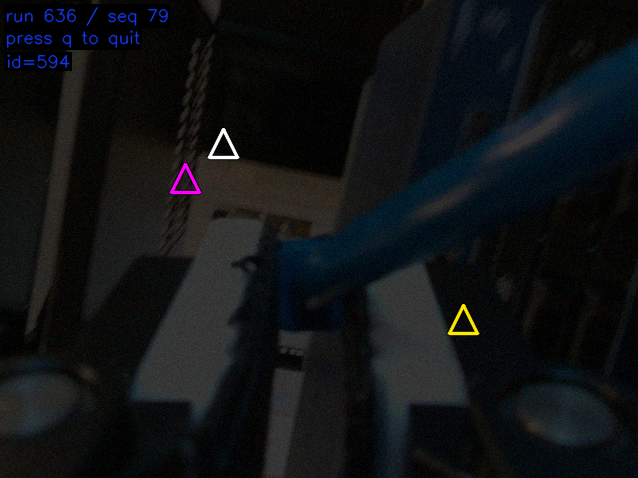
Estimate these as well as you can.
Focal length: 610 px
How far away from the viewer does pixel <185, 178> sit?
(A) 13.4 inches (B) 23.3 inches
B
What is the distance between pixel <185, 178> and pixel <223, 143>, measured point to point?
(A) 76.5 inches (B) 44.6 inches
A
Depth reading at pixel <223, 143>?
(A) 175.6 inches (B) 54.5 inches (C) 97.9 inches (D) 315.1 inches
C
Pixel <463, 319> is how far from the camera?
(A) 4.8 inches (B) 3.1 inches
B
